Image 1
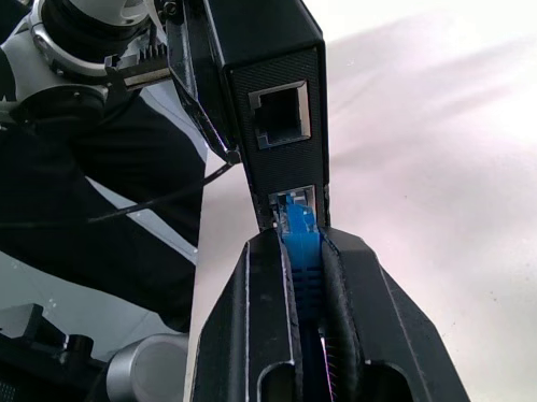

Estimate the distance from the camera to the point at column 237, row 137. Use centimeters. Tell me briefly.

About 9.3 cm from the camera.

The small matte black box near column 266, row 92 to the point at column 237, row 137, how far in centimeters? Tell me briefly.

I get 1.3 cm.

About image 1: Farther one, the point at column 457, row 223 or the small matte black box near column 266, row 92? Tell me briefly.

It's the point at column 457, row 223.

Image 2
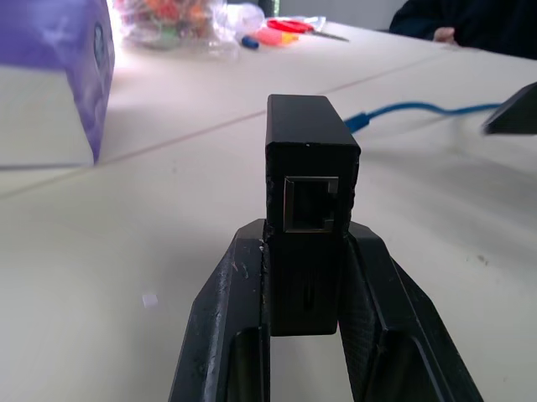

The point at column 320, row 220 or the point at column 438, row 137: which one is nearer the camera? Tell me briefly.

Going with the point at column 320, row 220.

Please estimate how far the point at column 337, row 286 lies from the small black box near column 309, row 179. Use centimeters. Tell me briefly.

Just about 2.7 cm.

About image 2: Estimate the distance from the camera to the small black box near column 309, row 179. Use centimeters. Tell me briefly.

7.4 cm or so.

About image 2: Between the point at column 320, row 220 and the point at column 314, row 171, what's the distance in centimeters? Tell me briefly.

Estimated: 1.2 cm.

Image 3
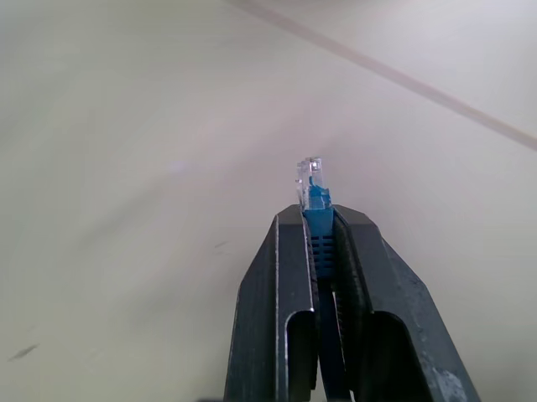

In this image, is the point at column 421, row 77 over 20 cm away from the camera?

No

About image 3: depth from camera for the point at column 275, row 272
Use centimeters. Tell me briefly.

I'd say 6.3 cm.

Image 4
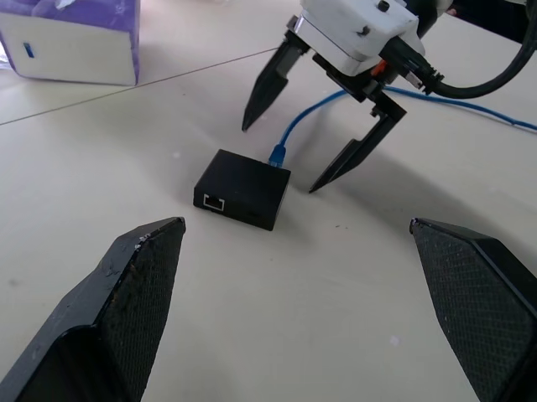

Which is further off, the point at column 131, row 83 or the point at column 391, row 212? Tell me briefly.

I'd go with the point at column 131, row 83.

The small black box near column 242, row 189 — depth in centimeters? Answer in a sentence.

The small black box near column 242, row 189 sits about 20.4 cm away.

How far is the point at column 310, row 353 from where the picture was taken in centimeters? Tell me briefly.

The depth is 15.4 cm.

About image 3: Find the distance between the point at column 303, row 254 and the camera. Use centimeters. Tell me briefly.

I'd say 6.6 cm.

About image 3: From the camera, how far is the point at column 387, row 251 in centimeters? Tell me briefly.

Close to 6.6 cm.

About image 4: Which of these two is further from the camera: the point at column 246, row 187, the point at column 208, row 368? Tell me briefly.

The point at column 246, row 187 lies farther out.

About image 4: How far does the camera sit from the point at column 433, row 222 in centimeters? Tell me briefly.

About 9.2 cm.

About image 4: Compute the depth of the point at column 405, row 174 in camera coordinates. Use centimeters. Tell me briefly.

About 26.1 cm.

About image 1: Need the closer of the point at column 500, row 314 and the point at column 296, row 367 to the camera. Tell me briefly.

The point at column 296, row 367 is in front.

